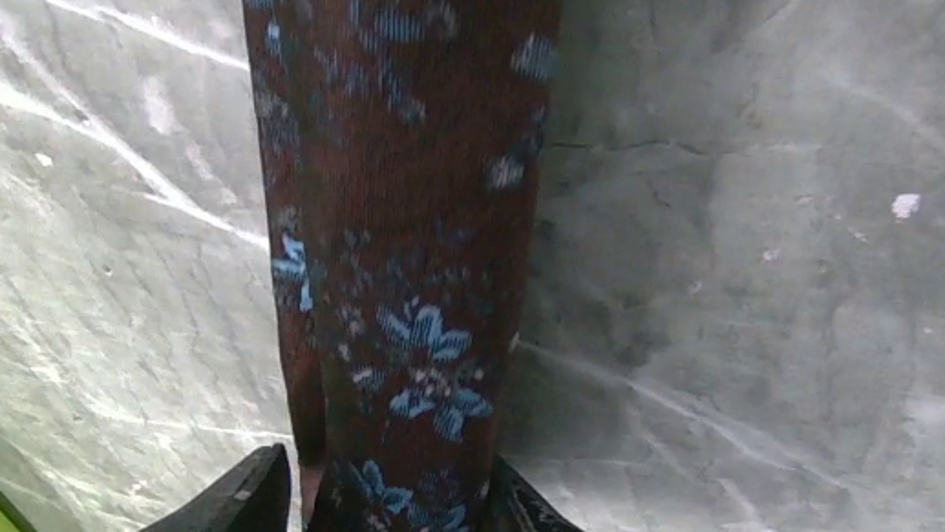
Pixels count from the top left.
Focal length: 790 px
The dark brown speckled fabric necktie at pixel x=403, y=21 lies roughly 90 millimeters from the fingertips.
